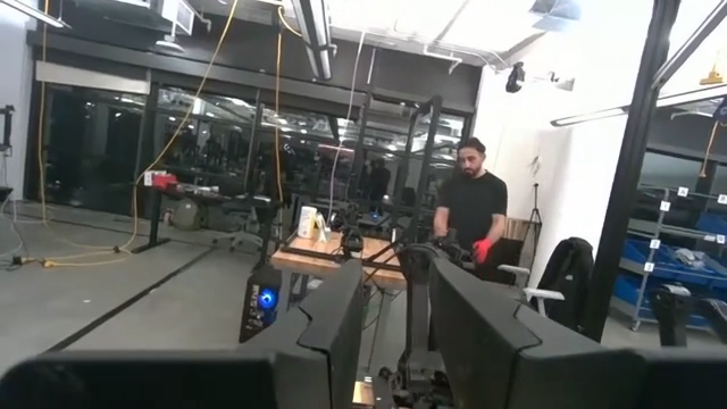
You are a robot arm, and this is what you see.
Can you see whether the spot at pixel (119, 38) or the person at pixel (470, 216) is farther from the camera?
It's the spot at pixel (119, 38).
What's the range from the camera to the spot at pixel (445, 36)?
Estimated at 455.5 cm.
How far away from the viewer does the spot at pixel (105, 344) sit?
Roughly 237.6 cm.
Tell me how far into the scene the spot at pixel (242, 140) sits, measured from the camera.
Estimated at 490.6 cm.
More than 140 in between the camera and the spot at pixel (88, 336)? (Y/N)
N
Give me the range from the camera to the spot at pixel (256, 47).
Roughly 482.3 cm from the viewpoint.
